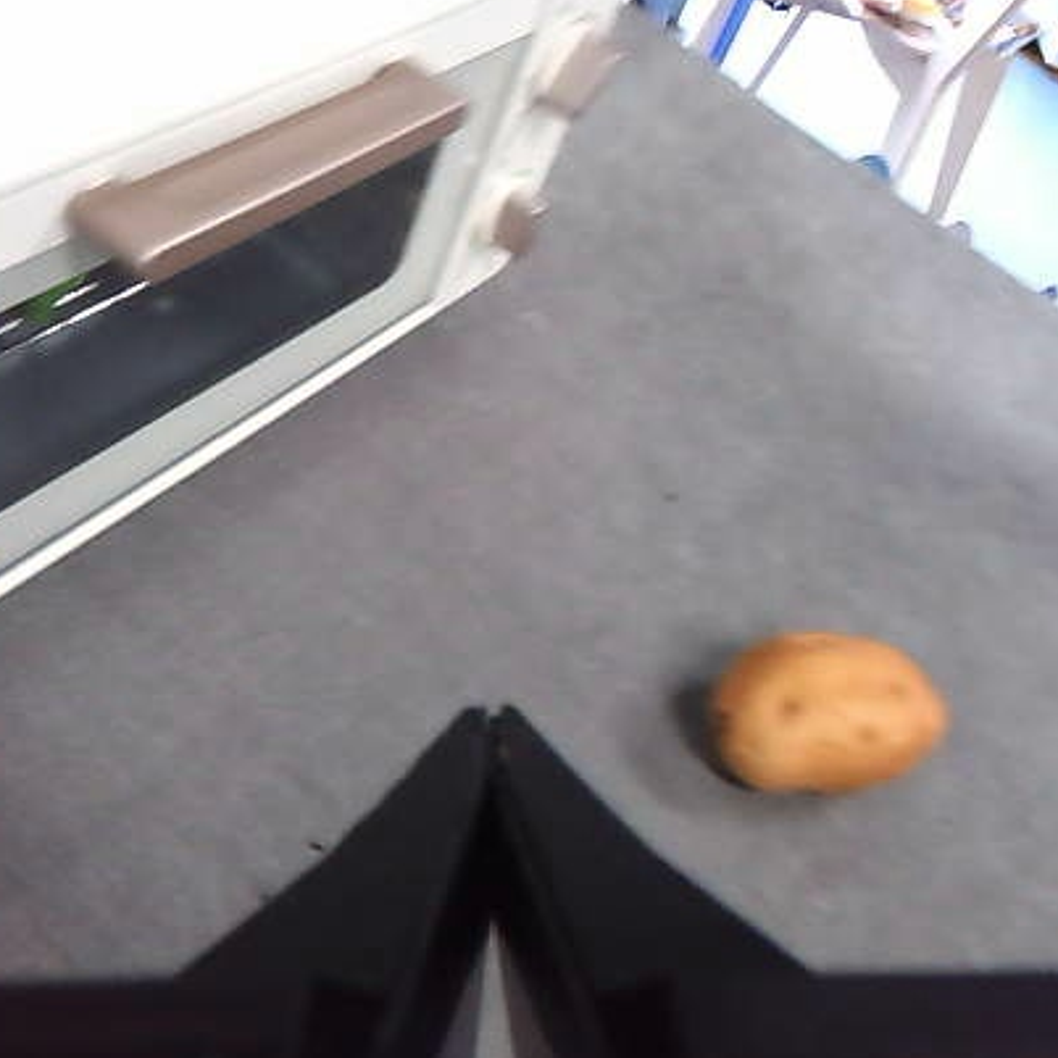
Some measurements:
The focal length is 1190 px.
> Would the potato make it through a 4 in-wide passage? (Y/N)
Y.
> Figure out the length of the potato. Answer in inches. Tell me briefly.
Around 3.8 in long.
